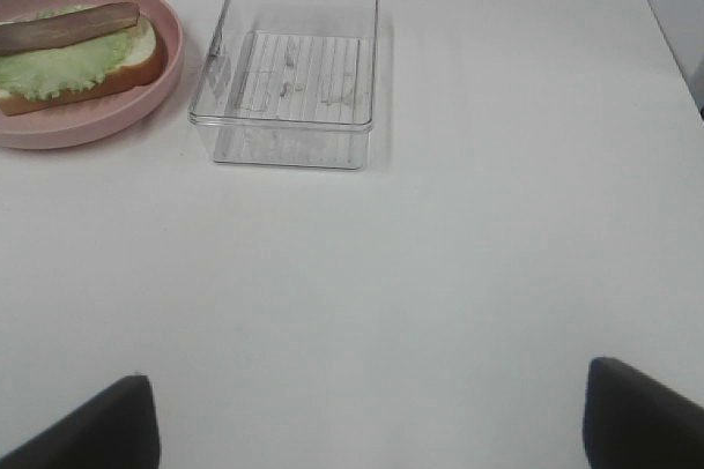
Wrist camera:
The fingertips would draw level with the bread slice after a forward move of 41 cm.
From the hand's current position, the bread slice is to the left.
